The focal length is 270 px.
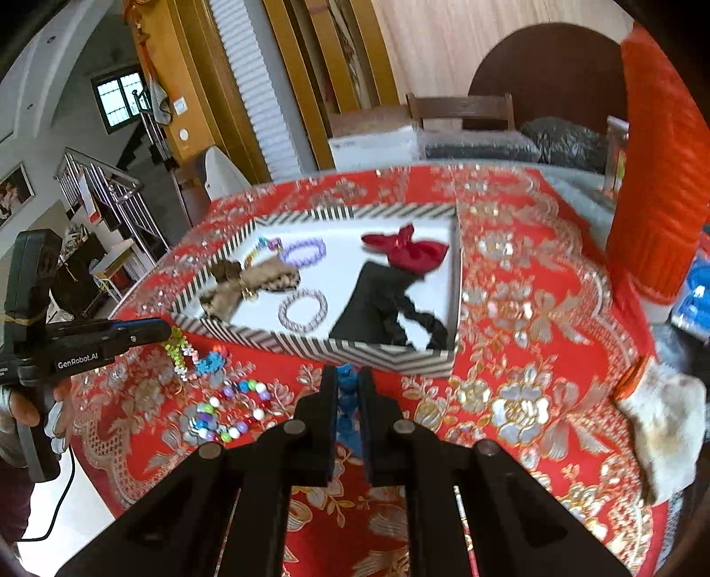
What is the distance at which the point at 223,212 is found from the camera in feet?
2.16

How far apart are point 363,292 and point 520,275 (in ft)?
0.57

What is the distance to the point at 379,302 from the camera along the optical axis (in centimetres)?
22.2

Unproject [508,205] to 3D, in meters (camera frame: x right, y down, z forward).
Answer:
(0.263, -0.156, 0.354)

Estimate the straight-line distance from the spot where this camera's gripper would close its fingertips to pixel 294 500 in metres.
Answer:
0.11

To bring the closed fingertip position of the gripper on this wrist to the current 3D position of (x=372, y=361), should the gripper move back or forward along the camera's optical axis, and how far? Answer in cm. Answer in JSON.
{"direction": "forward", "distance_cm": 7.4}

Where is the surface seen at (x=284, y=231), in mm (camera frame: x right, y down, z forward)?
(-97, -119, 429)

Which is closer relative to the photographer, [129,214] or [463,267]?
[463,267]

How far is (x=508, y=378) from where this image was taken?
0.584 ft

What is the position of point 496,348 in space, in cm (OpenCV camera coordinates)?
(12.9, 3.8, 19.9)

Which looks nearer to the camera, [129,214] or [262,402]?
[262,402]

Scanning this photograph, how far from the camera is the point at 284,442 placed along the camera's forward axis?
71 mm

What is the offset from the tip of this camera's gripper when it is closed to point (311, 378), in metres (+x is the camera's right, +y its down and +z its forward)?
(-0.029, 0.028, 0.099)

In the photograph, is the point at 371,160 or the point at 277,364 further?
the point at 371,160

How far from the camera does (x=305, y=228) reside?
1.353 feet

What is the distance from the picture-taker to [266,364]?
250 mm

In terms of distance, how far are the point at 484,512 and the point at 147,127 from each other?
440.6cm

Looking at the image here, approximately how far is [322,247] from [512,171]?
0.44 metres

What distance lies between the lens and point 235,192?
1135mm

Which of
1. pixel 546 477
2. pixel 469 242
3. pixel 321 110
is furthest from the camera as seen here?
pixel 321 110

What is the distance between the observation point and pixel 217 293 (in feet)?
0.97

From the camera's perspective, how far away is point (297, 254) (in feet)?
1.22

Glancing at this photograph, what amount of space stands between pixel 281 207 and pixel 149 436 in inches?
19.40

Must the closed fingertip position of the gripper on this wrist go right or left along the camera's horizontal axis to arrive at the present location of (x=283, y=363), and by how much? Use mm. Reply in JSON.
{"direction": "left", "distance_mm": 56}

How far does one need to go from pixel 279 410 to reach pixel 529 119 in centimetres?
116.0

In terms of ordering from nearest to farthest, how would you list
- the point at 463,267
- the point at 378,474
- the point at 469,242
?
the point at 378,474
the point at 463,267
the point at 469,242

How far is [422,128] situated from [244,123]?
2.730 ft
